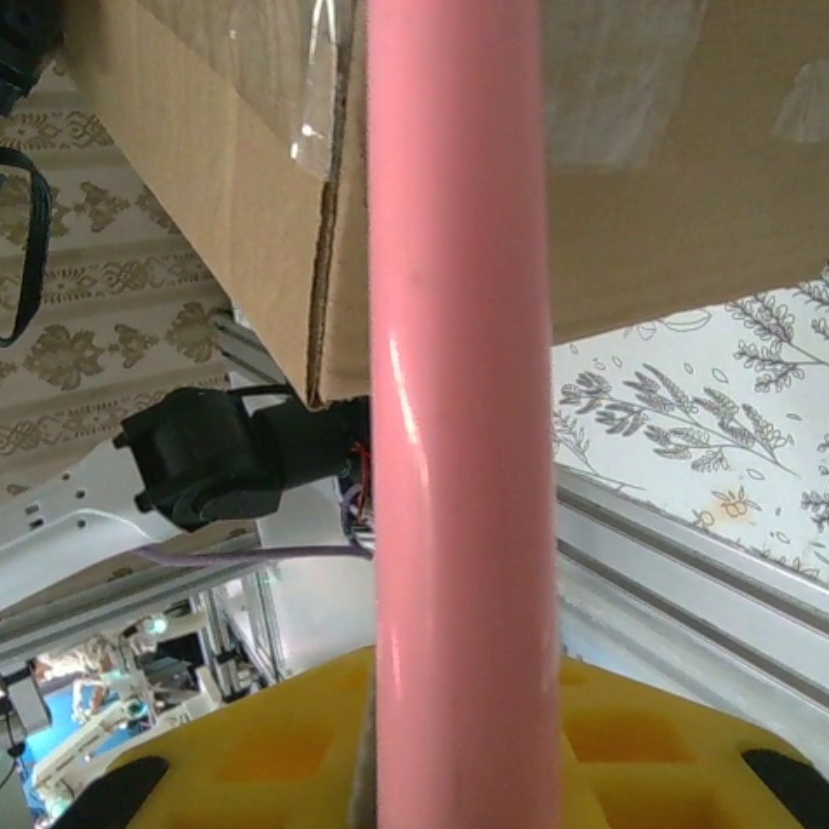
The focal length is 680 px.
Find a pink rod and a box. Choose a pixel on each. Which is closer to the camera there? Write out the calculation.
Pink rod: pixel (468, 638), depth ≈ 4.5 cm
Box: pixel (723, 131), depth ≈ 13.3 cm
Compare the depths: 4.5 < 13.3
Answer: pink rod
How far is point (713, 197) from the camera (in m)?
0.145
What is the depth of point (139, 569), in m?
0.776
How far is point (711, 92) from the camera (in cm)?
12.4
